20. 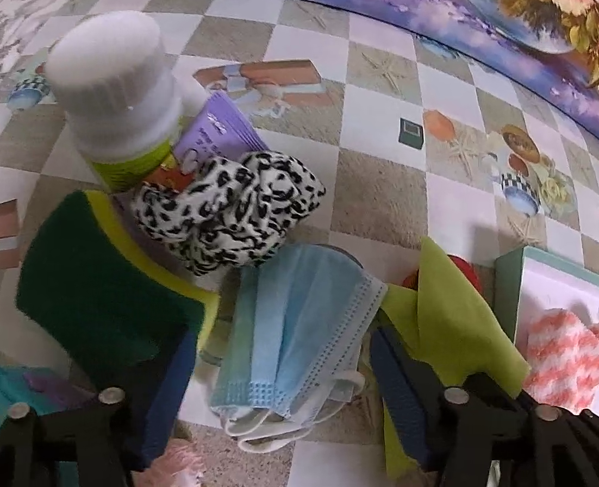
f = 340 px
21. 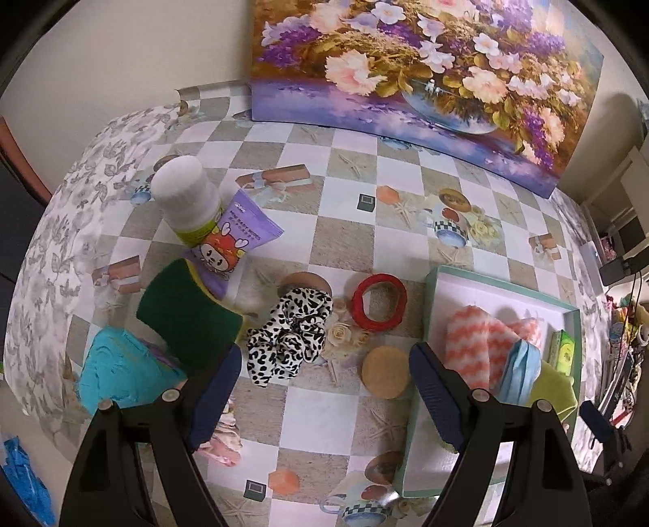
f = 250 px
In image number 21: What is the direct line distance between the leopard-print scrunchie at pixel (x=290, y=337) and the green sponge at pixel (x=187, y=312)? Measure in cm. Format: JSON {"estimate_cm": 9.2}
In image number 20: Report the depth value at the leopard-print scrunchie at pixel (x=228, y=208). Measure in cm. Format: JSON {"estimate_cm": 12.2}
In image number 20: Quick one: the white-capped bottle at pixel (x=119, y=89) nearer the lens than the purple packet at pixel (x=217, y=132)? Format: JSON {"estimate": true}
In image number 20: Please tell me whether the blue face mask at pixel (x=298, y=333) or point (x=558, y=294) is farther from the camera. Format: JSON {"estimate": "point (x=558, y=294)"}
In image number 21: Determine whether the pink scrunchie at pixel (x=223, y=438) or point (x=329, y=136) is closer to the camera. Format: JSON {"estimate": "pink scrunchie at pixel (x=223, y=438)"}
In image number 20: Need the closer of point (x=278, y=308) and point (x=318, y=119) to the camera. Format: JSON {"estimate": "point (x=278, y=308)"}
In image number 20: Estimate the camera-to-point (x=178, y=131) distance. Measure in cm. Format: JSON {"estimate_cm": 14.4}
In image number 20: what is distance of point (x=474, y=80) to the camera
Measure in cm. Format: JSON {"estimate_cm": 27.3}
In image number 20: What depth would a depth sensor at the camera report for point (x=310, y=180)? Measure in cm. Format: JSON {"estimate_cm": 14.7}
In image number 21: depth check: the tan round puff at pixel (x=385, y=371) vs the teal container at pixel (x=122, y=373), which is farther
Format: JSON {"estimate": "tan round puff"}
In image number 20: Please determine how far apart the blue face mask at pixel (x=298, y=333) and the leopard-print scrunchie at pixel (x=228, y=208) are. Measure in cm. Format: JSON {"estimate_cm": 6.7}
